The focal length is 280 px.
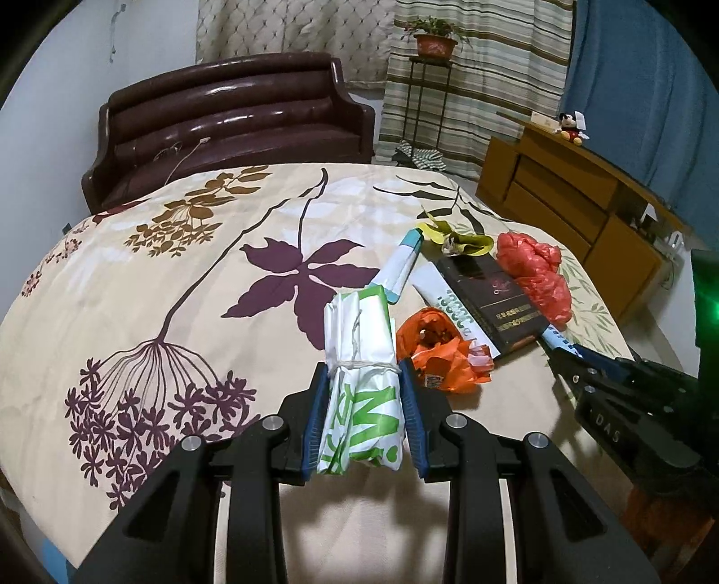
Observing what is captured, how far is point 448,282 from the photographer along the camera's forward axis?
0.659ft

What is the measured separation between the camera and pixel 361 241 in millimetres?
247

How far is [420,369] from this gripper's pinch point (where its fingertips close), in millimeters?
32

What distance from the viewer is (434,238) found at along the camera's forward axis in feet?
0.740

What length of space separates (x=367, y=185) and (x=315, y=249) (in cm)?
19.3

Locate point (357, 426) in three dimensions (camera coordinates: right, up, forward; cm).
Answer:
(-0.2, -4.3, 8.8)

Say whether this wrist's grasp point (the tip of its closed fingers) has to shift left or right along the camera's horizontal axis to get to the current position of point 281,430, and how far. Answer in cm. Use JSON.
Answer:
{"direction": "left", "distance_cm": 2.3}

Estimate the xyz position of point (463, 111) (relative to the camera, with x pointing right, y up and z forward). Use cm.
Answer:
(77.2, 146.6, 165.1)

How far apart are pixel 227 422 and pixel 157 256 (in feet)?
0.642

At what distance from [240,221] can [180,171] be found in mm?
1346

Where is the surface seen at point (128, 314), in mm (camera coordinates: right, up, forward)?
(-192, -10, 165)

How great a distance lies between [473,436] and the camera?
0.221ft

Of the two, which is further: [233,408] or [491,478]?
[233,408]

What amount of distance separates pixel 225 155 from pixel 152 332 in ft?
4.888

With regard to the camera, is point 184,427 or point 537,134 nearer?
point 184,427

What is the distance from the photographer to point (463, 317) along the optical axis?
0.591 ft

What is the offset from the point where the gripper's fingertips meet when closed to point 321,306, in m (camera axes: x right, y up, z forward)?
(-0.029, 0.032, 0.060)

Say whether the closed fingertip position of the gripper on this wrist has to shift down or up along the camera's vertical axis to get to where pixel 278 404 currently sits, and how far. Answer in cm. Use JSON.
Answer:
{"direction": "down", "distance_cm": 2.2}

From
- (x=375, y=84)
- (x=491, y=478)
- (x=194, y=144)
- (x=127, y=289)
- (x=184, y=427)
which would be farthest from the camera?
(x=375, y=84)

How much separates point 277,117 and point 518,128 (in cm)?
177.3

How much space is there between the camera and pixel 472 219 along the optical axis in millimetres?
320

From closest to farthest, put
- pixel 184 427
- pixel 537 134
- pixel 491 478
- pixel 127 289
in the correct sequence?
1. pixel 491 478
2. pixel 184 427
3. pixel 127 289
4. pixel 537 134

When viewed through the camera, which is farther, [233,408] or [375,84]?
[375,84]

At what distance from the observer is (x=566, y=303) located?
0.187 metres

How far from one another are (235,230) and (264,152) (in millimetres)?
1391

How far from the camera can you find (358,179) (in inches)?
15.44

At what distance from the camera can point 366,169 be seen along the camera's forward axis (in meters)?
0.434
